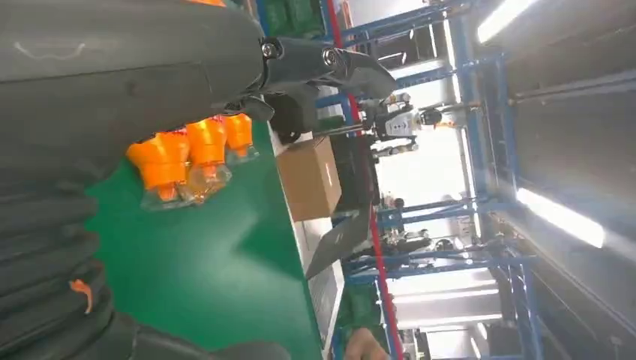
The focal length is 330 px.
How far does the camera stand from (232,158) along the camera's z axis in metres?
0.610

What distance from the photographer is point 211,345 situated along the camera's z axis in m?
0.462
